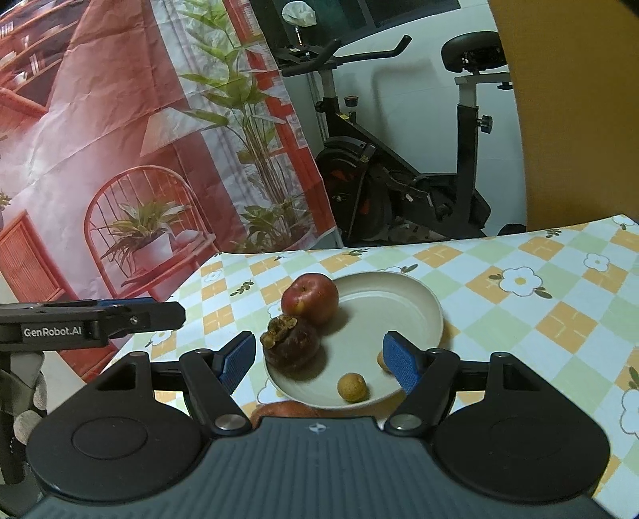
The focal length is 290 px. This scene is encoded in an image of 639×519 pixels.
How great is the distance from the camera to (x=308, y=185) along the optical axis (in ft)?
3.713

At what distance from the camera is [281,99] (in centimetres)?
97.8

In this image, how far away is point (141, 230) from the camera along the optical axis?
80.0cm

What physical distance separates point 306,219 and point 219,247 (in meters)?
0.363

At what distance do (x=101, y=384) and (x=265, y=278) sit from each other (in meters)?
0.430

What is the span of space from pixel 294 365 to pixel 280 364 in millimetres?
13

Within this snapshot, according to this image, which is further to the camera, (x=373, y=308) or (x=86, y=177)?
(x=86, y=177)

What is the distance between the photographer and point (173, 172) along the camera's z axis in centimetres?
82.2

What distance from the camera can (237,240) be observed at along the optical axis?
101.1 cm

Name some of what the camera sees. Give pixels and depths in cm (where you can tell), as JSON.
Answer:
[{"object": "beige plate", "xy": [399, 303], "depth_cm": 32.4}, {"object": "red apple", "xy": [309, 300], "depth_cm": 31.1}, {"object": "orange-red fruit", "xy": [283, 411]}, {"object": "dark mangosteen", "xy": [291, 344], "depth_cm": 27.2}, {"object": "printed red backdrop", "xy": [119, 159], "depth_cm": 70.5}, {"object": "small tan longan", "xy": [352, 387], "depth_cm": 23.2}]

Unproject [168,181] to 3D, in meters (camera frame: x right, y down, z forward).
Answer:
(-0.459, -0.252, 0.820)

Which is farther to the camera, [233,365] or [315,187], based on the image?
[315,187]

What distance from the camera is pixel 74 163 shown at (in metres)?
0.616

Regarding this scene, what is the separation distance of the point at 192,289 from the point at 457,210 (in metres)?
0.803

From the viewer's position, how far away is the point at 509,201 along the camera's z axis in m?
0.918

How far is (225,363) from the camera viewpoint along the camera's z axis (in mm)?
96

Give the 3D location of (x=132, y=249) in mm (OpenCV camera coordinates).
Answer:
(-566, -39, 792)

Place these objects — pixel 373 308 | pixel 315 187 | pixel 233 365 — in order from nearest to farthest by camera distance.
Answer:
pixel 233 365, pixel 373 308, pixel 315 187
